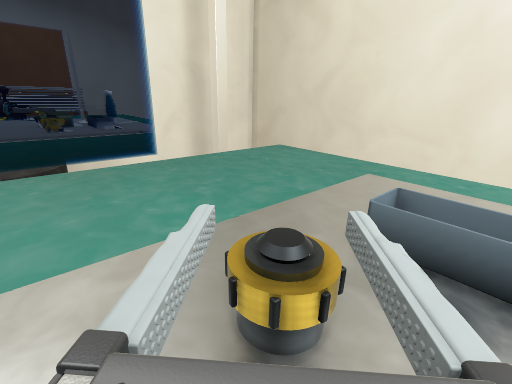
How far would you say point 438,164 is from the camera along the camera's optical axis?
1291 mm

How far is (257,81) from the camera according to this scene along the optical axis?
209.8 cm

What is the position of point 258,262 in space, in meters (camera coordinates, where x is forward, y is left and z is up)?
(0.174, -0.002, -0.046)

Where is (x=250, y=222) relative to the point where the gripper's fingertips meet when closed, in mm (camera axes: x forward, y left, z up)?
(199, 23, -24)

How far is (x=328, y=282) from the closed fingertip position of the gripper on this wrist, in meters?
0.049

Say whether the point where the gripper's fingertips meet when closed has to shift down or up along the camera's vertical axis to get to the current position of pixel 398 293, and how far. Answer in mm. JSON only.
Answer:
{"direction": "down", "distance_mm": 19}

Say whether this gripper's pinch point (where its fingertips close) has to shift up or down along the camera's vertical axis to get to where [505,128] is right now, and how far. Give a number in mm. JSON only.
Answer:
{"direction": "up", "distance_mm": 275}

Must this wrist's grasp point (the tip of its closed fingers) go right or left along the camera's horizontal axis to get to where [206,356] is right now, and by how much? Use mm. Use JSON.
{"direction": "left", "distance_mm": 47}

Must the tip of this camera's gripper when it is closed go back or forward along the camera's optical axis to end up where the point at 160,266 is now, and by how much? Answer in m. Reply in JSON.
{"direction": "back", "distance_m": 0.063}

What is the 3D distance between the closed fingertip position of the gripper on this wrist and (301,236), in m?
0.030

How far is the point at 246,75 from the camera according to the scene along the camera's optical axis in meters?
2.085

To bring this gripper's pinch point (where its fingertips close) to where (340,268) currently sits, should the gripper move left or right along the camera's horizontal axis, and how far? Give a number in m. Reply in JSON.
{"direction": "right", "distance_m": 0.042}

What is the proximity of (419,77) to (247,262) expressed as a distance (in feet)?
4.832

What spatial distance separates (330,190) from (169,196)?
0.969 ft

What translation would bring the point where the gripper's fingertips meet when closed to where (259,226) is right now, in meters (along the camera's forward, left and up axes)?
(0.188, 0.010, -0.028)

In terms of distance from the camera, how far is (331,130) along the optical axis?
5.552 feet

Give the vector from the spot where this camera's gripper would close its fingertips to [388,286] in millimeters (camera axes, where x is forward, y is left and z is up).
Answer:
(-63, -36, -19)

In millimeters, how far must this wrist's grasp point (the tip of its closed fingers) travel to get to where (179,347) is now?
112

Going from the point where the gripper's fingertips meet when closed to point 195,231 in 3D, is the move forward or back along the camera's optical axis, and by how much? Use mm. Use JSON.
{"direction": "back", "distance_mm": 34}

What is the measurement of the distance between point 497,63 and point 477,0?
0.266 metres
